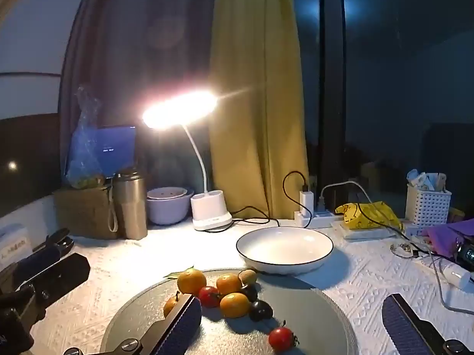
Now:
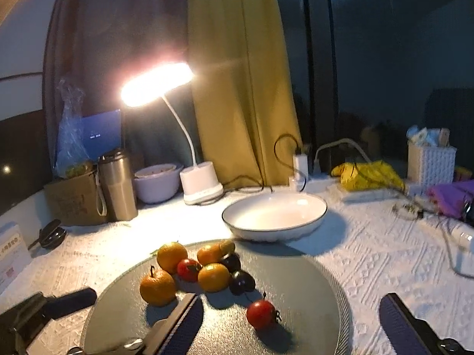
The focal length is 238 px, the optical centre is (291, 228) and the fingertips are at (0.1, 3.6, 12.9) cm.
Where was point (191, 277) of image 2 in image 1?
[212, 304]
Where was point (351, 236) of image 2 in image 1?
[354, 272]
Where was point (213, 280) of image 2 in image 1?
[234, 308]
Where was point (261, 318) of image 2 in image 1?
[282, 342]
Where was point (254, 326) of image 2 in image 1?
[275, 349]
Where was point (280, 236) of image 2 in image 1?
[291, 269]
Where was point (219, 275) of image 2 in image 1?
[240, 304]
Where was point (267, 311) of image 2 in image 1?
[287, 336]
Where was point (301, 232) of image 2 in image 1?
[311, 267]
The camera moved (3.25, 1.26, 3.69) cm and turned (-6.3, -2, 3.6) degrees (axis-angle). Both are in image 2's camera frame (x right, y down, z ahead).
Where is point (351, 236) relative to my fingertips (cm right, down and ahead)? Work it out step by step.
Match in image 1: (354, 272)
Lens distortion: too large to triangulate
Depth ~ 35.6 cm
Right of the camera ~ 9.3 cm
Down from the camera ~ 1.1 cm
Offset = (right, down, depth) - fingertips = (9.3, 1.1, 35.6) - (0.1, 3.6, 12.9) = (9.2, -2.5, 22.7) cm
Between the fingers? no
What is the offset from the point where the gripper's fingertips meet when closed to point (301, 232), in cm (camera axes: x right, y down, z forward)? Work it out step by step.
Match in image 1: (311, 267)
Lens distortion: small
Without the rotation = (311, 267) rotated by (6.3, 2, -3.6) degrees = (321, 239)
Shift in x = 321 - 301 = 20 px
Pixels from centre = 321 - 291 = 30 px
Depth = (focal length * move right - pixels from centre * move ahead) / shift = (238 * 3.25 - 30 * 3.69) / 20 = (773.5 - 110.7) / 20 = 662.8 / 20 = 33.1 cm
Right of the camera = (x - centre x) * depth / focal length = (301 - 291) * 33.1 / 238 = 1.4 cm
Down from the camera = (y - centre y) * depth / focal length = (232 - 228) * 33.1 / 238 = 0.6 cm
Offset = (right, down, depth) - fingertips = (1.4, 0.6, 33.1) - (0.1, 3.6, 12.9) = (1.3, -3.0, 20.2) cm
Between the fingers? no
